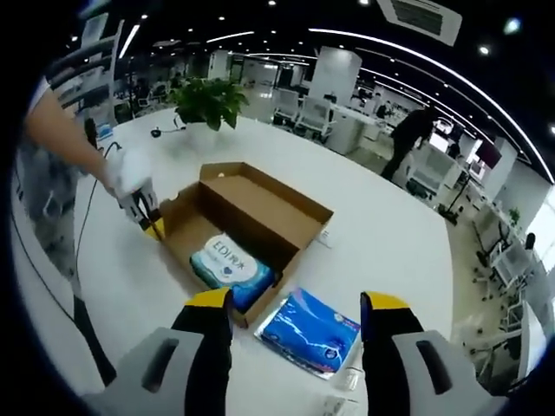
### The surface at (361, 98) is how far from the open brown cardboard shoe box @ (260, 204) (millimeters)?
5713 millimeters

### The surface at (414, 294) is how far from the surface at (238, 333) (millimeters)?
436 millimeters

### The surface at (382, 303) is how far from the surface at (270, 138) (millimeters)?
982 millimeters

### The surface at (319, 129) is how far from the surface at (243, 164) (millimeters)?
2524 millimeters

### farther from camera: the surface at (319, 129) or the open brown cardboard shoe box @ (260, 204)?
The surface at (319, 129)

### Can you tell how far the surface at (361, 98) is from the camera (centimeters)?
446.4 centimeters

